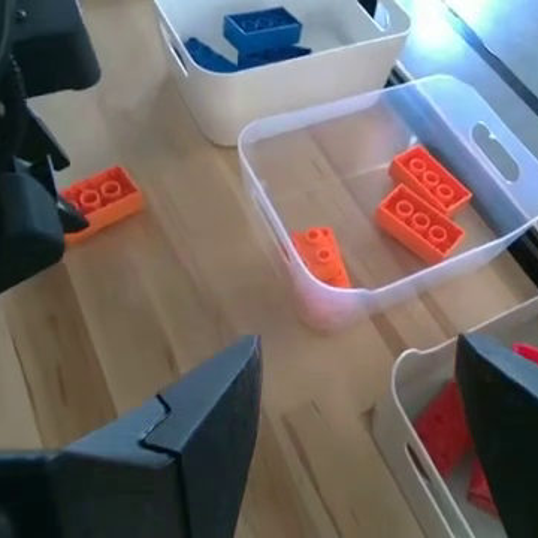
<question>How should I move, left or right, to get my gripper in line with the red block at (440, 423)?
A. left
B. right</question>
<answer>B</answer>
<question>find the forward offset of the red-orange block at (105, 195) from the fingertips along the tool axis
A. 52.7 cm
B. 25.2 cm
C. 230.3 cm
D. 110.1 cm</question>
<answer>B</answer>
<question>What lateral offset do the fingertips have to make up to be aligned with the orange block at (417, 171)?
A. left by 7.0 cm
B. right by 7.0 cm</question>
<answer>B</answer>
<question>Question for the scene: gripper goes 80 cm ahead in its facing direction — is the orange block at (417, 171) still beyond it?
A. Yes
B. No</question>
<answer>B</answer>
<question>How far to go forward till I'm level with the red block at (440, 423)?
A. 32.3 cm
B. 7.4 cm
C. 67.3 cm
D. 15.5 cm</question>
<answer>D</answer>
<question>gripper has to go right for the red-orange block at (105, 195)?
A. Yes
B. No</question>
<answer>B</answer>
